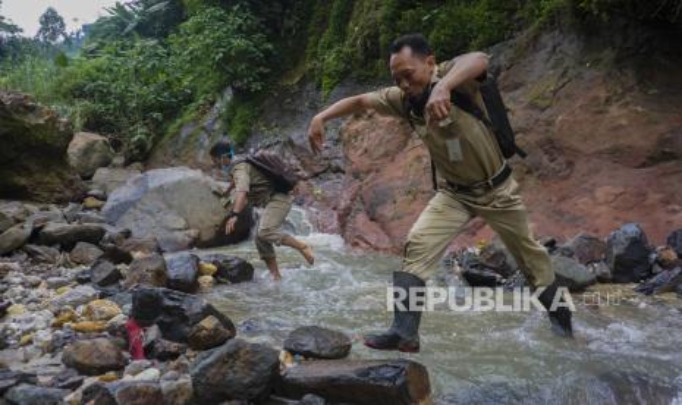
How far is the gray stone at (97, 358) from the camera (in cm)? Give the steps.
Endpoints: (61, 361), (124, 353)
Physical size ~ 36.7 cm
Size in pixels = sqrt((124 - 61)**2 + (361 - 353)**2) = 64 px
Focal length ~ 630 px
Depth = focal length * physical size / size in pixels = 630 * 36.7 / 64 = 361.3 cm
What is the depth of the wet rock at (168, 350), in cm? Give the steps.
Endpoints: (145, 346), (185, 352)
Physical size ~ 25.4 cm
Size in pixels = sqrt((185 - 145)**2 + (352 - 346)**2) = 40 px
Depth = focal length * physical size / size in pixels = 630 * 25.4 / 40 = 400.1 cm
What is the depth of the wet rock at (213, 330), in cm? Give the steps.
Endpoints: (189, 347), (223, 324)
Physical size ~ 26.4 cm
Size in pixels = sqrt((223 - 189)**2 + (347 - 324)**2) = 41 px
Depth = focal length * physical size / size in pixels = 630 * 26.4 / 41 = 405.7 cm
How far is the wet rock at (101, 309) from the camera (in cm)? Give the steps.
Endpoints: (82, 311), (120, 311)
Physical size ~ 29.4 cm
Size in pixels = 120 - 82 = 38 px
Depth = focal length * physical size / size in pixels = 630 * 29.4 / 38 = 487.4 cm
